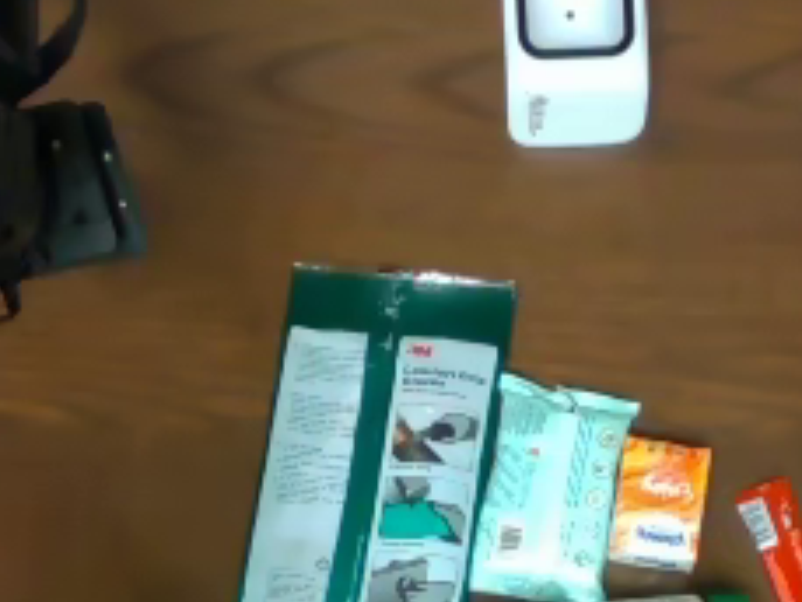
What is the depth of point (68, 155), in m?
0.677
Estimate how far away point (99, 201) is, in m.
0.682
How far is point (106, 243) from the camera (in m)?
0.684
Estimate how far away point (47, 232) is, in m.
0.679
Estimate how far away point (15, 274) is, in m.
0.678
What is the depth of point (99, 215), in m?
0.682
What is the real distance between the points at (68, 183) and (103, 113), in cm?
4.5
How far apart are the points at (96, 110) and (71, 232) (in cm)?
6.2
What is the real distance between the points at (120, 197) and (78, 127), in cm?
3.8
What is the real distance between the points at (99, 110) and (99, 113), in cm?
0.2
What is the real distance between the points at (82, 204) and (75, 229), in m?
0.011
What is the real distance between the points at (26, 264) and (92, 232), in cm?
3.1
